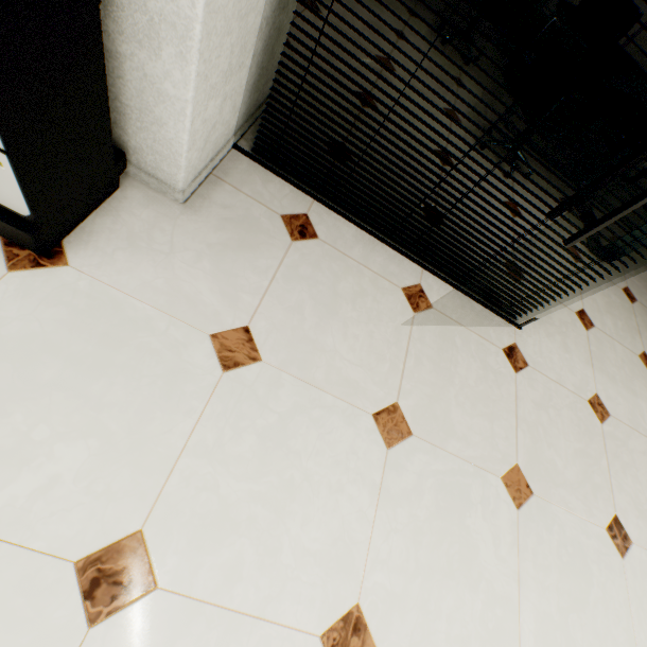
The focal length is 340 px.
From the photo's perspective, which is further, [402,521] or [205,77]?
[402,521]

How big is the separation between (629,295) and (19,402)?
4.40 meters

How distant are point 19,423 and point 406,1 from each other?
5.21 m

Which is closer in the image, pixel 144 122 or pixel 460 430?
pixel 144 122

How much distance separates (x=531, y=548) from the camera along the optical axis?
5.01 feet

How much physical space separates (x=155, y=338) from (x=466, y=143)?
1.49 meters

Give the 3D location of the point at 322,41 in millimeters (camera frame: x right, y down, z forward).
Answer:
(-2, -2174, 2646)

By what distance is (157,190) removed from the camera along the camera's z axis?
4.82 feet

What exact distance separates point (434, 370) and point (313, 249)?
87 cm

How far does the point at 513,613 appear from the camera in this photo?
1.36 metres

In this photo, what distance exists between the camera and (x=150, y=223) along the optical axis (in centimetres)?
140

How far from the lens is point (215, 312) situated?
1.36 meters

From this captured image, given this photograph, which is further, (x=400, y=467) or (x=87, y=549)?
(x=400, y=467)

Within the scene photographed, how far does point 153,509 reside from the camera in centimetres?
101

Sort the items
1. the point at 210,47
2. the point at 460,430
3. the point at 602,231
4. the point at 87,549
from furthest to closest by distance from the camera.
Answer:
the point at 602,231, the point at 460,430, the point at 210,47, the point at 87,549

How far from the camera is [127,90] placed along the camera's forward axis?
3.79 ft

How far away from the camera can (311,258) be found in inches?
66.4

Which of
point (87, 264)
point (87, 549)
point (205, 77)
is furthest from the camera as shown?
point (87, 264)

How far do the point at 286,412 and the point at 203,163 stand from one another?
3.74 ft

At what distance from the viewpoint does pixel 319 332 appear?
5.01 feet

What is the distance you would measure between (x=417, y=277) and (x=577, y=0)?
243 inches

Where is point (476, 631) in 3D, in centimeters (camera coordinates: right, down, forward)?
(58, 117, 127)

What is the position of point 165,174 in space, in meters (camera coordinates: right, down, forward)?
(-0.64, -0.61, 1.40)
